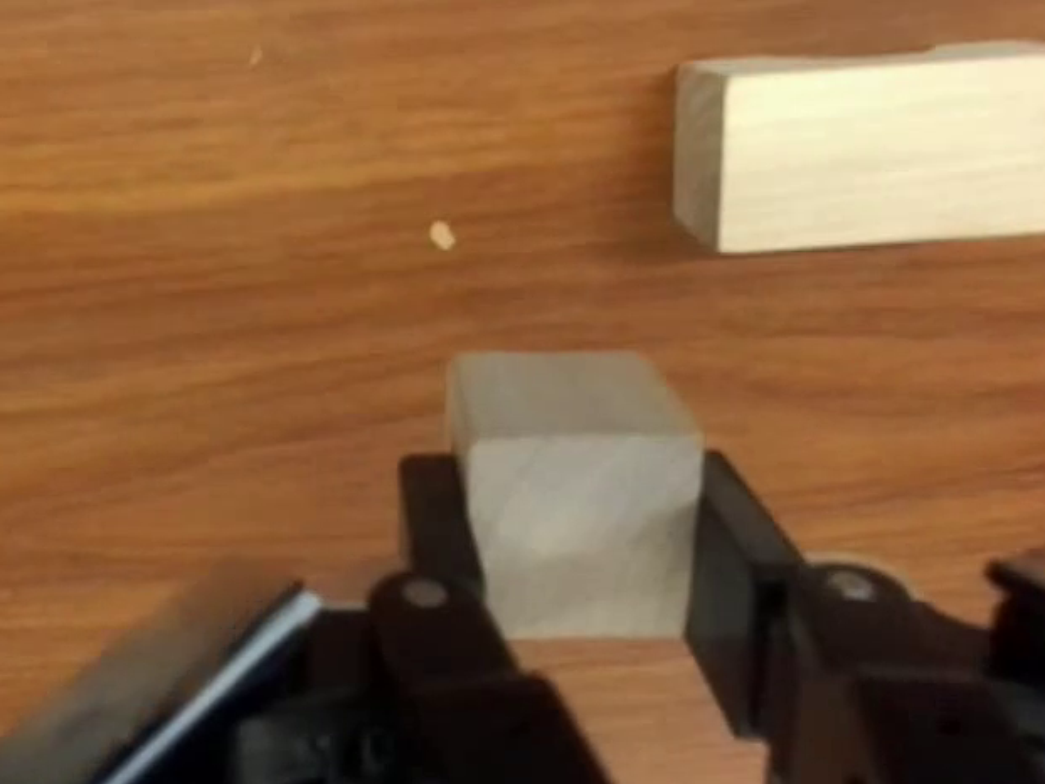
To pick up the small plain light-wood cube near (x=576, y=436), how wide is it across? (in centimetres) Roughly is fine. Just the number. Answer: 3
How far off is the small plain light-wood cube near (x=576, y=436) from whoever took this picture? (in centimetres) Roughly is fine. Just the number. Answer: 15
